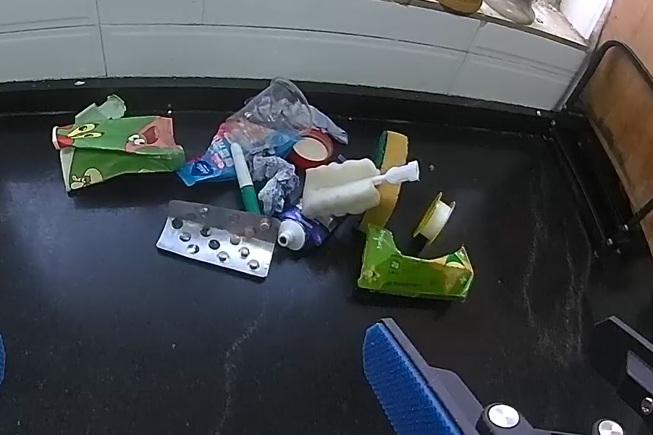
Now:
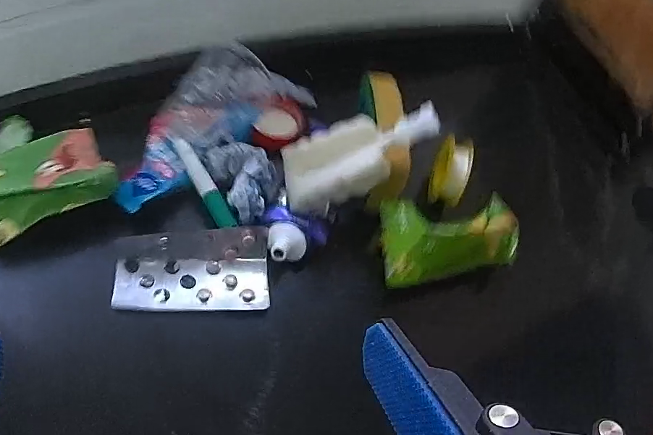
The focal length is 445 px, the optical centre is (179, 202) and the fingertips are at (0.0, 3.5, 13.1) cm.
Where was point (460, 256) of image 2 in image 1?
[419, 281]
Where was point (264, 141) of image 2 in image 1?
[298, 160]
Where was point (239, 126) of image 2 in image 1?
[282, 144]
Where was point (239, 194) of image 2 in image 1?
[267, 192]
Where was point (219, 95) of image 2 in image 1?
[273, 118]
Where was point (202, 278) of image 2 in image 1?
[225, 245]
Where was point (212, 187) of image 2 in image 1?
[249, 183]
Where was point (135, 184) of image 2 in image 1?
[194, 167]
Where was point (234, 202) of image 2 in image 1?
[262, 197]
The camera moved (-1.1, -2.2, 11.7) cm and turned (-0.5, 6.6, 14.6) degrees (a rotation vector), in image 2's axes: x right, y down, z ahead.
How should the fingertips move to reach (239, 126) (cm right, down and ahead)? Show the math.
In image 1: (282, 144)
Lens distortion: too large to triangulate
Estimated depth ~ 35.6 cm
Right of the camera ~ 5.0 cm
Down from the camera ~ -6.2 cm
Offset = (right, down, depth) - fingertips = (5.0, -6.2, 35.6) - (0.0, 3.5, 13.1) = (5.0, -9.7, 22.5) cm
Would closing now pinch that exact spot? no
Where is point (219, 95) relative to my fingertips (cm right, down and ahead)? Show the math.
In image 1: (273, 118)
Lens distortion: too large to triangulate
Estimated depth ~ 36.7 cm
Right of the camera ~ 3.4 cm
Down from the camera ~ -9.1 cm
Offset = (right, down, depth) - fingertips = (3.4, -9.1, 36.7) - (0.0, 3.5, 13.1) = (3.4, -12.6, 23.6) cm
Would closing now pinch that exact spot? no
